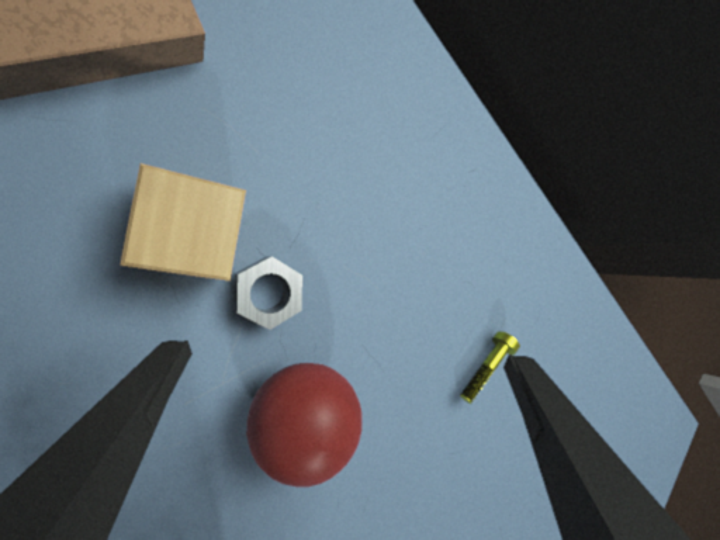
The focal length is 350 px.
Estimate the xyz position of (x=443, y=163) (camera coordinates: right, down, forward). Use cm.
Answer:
(5.8, -7.3, 24.4)

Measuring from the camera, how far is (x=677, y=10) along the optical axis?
1.265 ft

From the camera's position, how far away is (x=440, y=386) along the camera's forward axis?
250 millimetres

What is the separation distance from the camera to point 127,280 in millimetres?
167

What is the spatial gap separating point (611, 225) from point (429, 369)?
2.032 feet

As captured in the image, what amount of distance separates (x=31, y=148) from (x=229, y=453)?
0.170 meters

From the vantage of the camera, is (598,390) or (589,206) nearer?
(598,390)

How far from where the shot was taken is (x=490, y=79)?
587 mm

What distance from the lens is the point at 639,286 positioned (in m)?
1.935

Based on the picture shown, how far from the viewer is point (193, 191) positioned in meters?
0.142

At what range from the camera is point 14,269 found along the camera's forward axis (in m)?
0.149

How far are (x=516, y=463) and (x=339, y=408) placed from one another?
0.209 metres

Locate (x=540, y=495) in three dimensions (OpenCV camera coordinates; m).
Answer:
(0.154, 0.192, 0.301)

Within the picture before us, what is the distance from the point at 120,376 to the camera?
0.167 meters

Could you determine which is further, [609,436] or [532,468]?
[609,436]

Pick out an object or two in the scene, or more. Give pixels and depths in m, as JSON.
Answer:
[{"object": "bolt", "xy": [490, 363], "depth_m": 0.253}, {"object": "nut", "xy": [283, 305], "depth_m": 0.187}, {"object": "ball", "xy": [304, 425], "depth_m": 0.151}, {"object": "cube", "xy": [183, 224], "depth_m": 0.141}]

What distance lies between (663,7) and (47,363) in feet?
2.039

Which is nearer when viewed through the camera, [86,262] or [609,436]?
[86,262]
